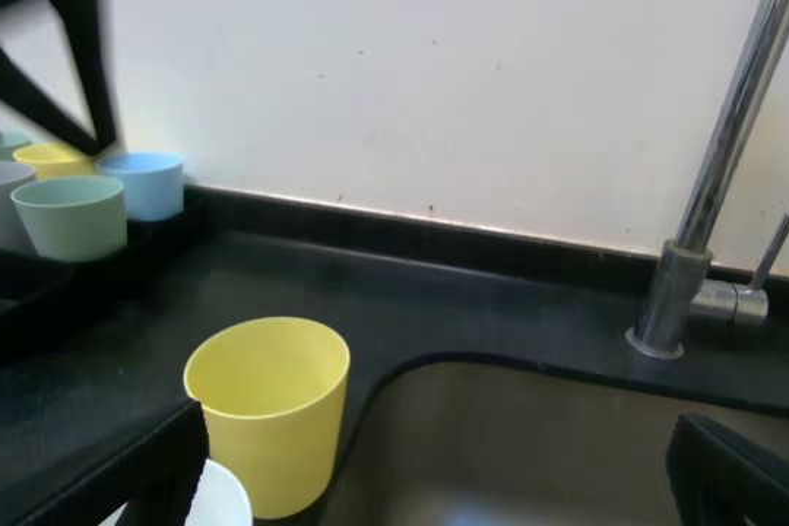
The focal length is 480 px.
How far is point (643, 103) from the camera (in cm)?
44.0
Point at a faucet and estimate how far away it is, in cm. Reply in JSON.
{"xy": [685, 297], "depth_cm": 38.1}
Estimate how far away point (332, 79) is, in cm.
47.2
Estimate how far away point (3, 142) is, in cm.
49.4
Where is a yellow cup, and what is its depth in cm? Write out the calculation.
Pixel: (266, 370)
Opposite edges: (249, 321), (315, 498)
Apparent span = √((315 - 249)² + (498 - 321)²) = 189 px
True span ≈ 9.8 cm
Distance from the camera = focal length · true span / apparent span = 480 · 9.8 / 189 = 24.9 cm
